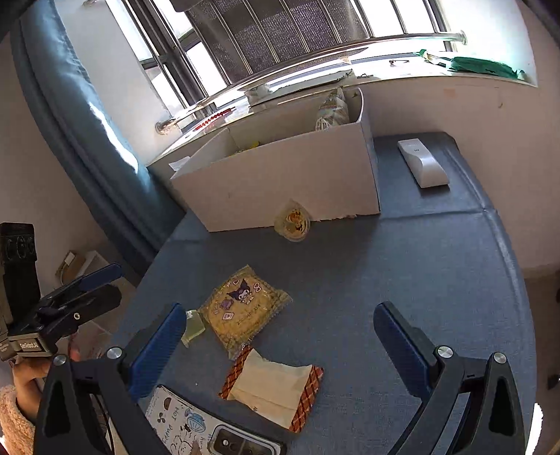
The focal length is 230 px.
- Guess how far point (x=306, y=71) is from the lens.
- 0.777 m
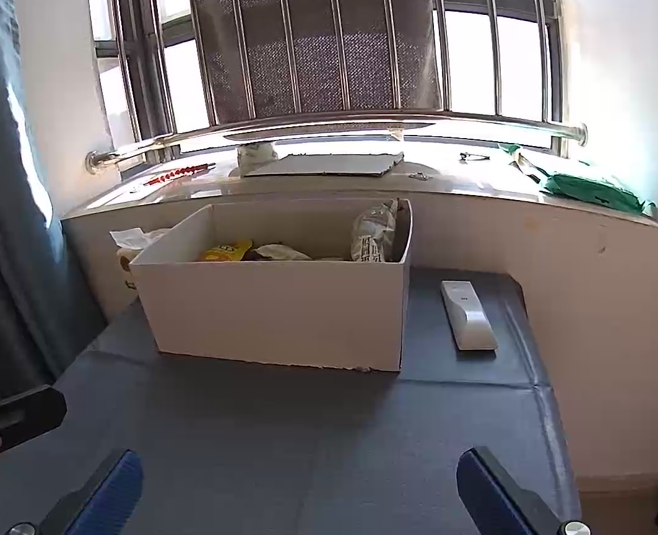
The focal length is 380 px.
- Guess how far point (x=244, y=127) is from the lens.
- 0.988 m
